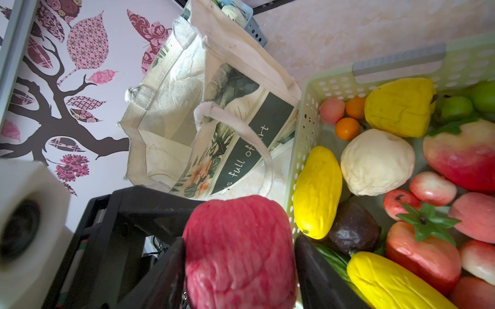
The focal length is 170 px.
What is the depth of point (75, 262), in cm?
9.7
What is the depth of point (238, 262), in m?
0.076
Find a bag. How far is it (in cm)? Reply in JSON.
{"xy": [212, 65], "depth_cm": 17.7}
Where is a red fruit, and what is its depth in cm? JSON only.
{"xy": [397, 196], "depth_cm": 20.4}
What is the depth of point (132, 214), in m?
0.116
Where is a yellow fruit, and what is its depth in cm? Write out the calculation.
Pixel: (318, 183)
Edges: (296, 186), (339, 198)
Span in pixels = √((339 - 296)² + (198 - 186)²) = 45 px
Physical span ≈ 5.5 cm
Depth = focal length · physical span / span in pixels = 170 · 5.5 / 45 = 20.8 cm
